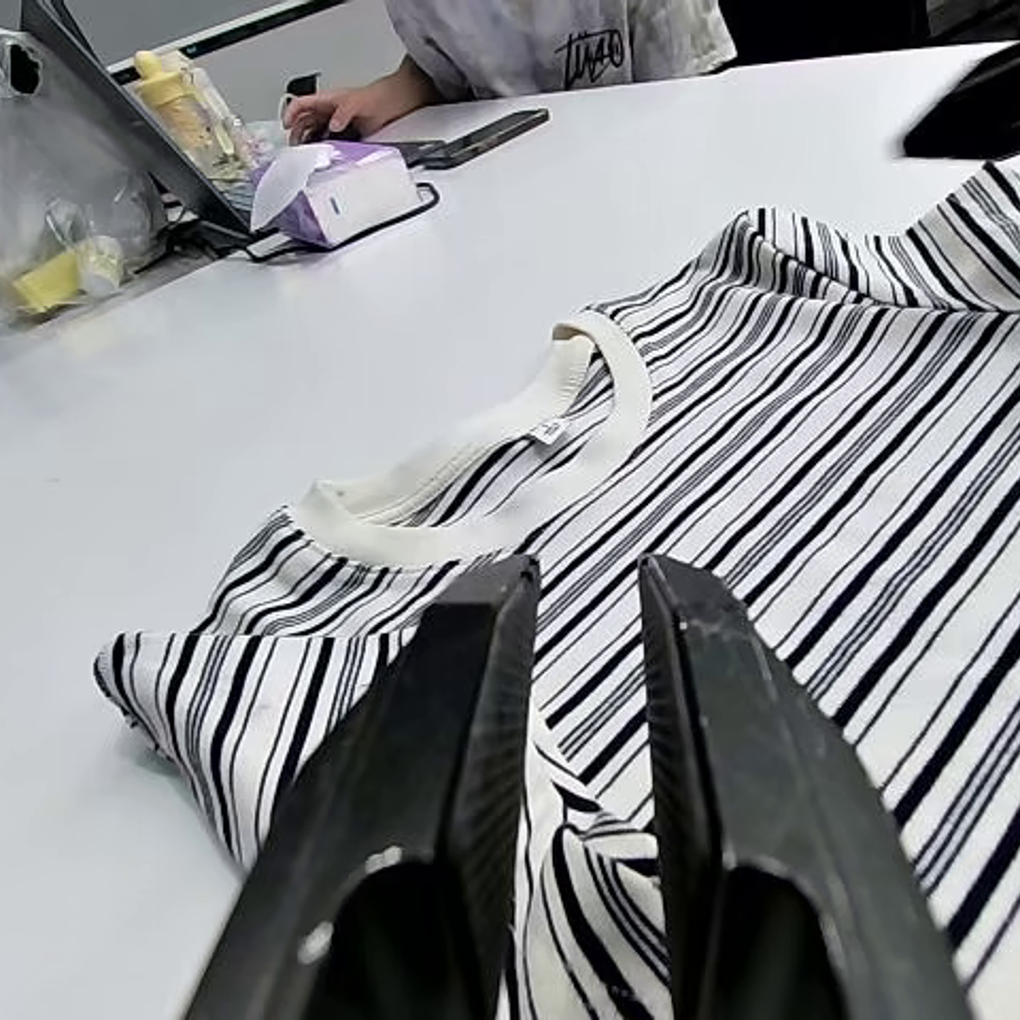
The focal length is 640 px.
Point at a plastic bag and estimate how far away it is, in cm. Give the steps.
Position in the image: (49, 194)
Edge pixels: (68, 71), (73, 304)
Apparent size = √((73 - 68)² + (304 - 71)²) = 233 px
True size ≈ 20.8 cm
Distance = focal length × true size / apparent size = 640 × 20.8 / 233 = 57.1 cm
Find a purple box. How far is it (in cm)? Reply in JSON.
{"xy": [341, 194], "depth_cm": 53.9}
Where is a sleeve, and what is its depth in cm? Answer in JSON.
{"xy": [564, 870], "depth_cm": 12.9}
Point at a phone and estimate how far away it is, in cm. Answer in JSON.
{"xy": [464, 141], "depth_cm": 71.8}
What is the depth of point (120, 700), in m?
0.181
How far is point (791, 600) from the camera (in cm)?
17.1
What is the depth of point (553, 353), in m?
0.291
